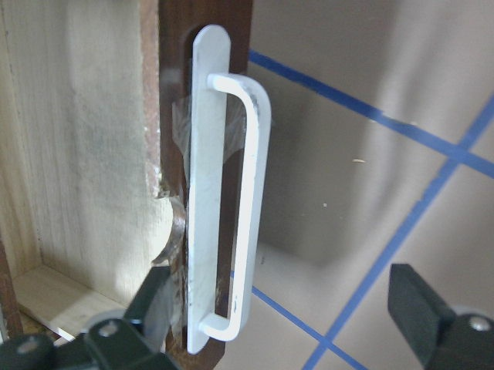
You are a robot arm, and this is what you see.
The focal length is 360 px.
The depth of the handle at (213, 81) is 17 centimeters.
The true width of the handle at (213, 81) is 4 centimeters.
